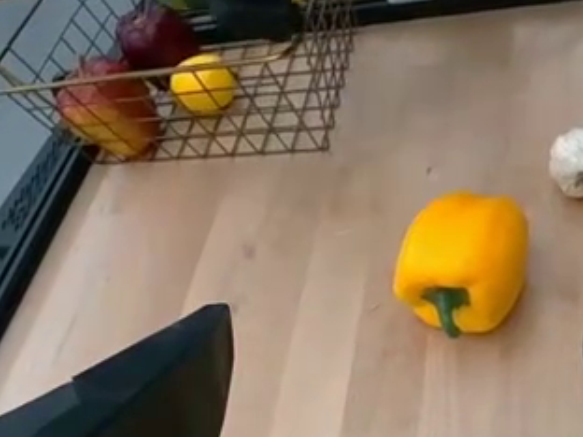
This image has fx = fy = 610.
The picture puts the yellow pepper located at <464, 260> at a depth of 0.328 m.
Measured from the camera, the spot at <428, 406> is 0.355 m away.
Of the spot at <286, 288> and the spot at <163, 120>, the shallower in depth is the spot at <286, 288>.
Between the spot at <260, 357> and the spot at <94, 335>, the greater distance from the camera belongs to the spot at <94, 335>.
